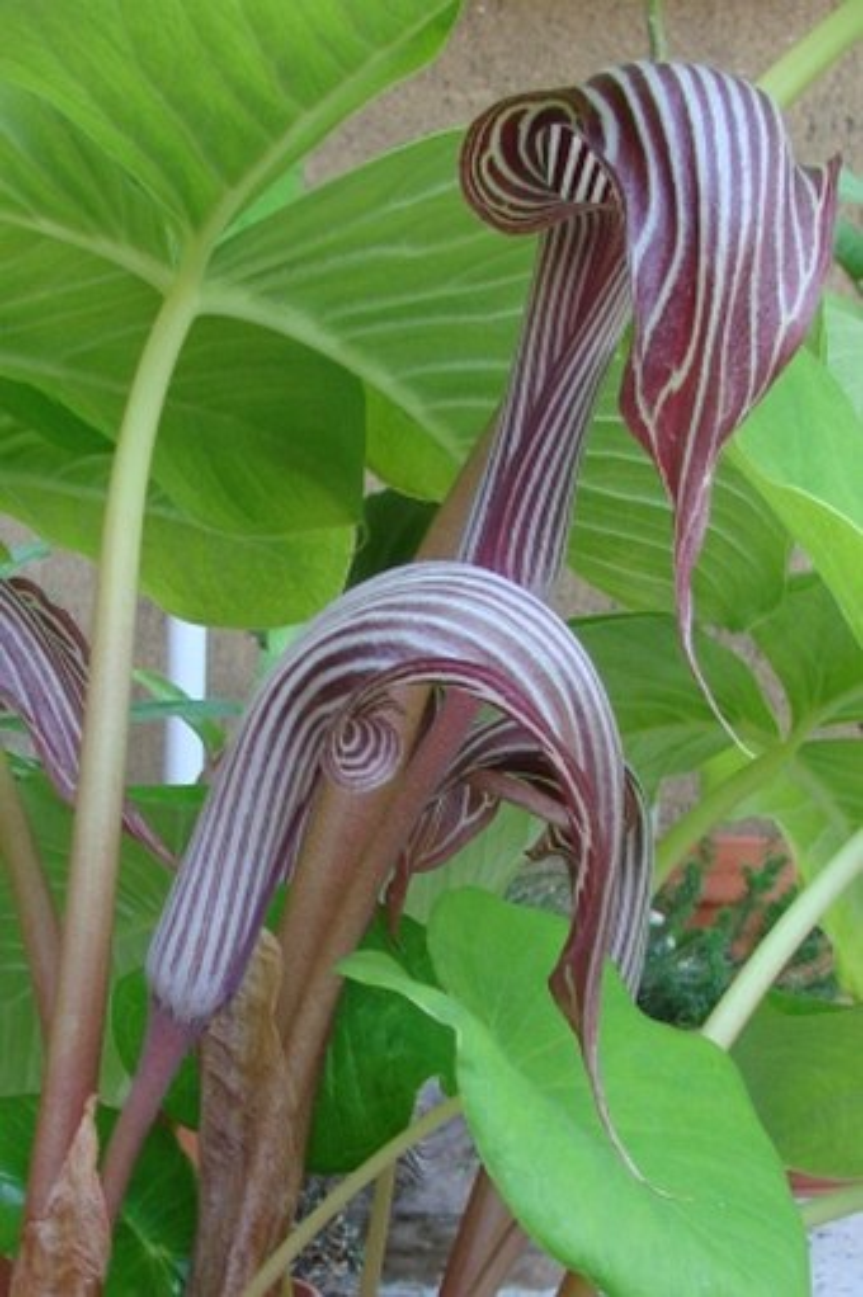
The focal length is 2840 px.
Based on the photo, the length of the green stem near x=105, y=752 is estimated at 18.9 cm.
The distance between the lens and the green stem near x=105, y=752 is 55.1 cm.
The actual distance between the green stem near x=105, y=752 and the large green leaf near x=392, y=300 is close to 15.1 cm.
